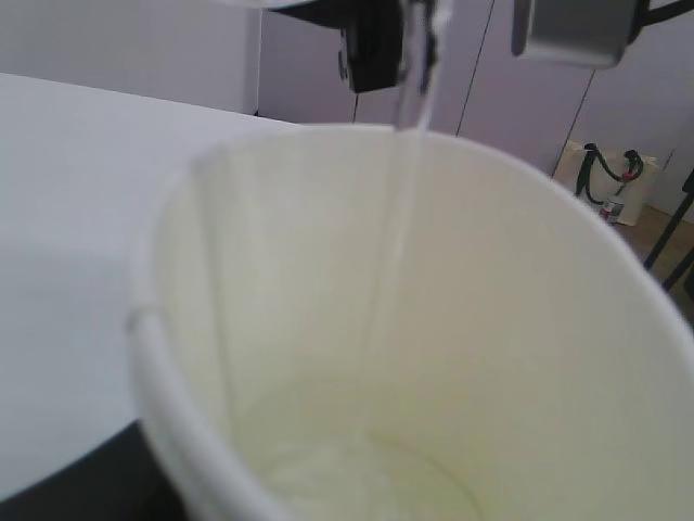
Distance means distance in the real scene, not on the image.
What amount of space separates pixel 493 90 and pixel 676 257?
81.7 centimetres

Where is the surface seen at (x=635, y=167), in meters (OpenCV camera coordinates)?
(1.029, -0.267, 1.918)

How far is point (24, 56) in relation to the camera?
2.151ft

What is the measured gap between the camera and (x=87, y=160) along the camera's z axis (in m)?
0.37

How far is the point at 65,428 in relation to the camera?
0.655 ft

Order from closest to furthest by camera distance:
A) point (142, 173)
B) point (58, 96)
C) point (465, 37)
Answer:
point (142, 173), point (58, 96), point (465, 37)

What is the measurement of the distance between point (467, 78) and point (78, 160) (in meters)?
1.55

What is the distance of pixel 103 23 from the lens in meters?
0.79

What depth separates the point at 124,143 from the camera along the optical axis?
39.8cm

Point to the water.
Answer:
[407,163]

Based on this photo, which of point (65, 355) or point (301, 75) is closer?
point (65, 355)

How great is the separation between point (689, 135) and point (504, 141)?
0.64 metres

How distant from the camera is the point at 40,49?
68.0 cm

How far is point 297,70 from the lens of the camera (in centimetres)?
171.2

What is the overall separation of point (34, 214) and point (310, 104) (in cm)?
153.2

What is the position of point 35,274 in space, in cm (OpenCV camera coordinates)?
(-15.4, 1.5, 26.6)

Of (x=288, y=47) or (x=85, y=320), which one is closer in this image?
(x=85, y=320)

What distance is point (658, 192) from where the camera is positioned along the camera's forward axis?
6.555 ft
